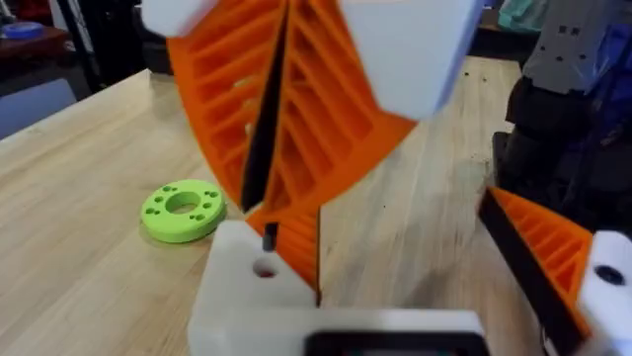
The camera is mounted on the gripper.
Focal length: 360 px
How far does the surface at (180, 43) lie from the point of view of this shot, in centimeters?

12.4 cm

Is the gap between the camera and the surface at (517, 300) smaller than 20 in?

yes

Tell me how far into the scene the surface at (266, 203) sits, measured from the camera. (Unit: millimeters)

131 mm

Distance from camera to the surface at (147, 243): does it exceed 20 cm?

yes

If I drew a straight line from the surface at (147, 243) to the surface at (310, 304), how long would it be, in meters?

0.325 m

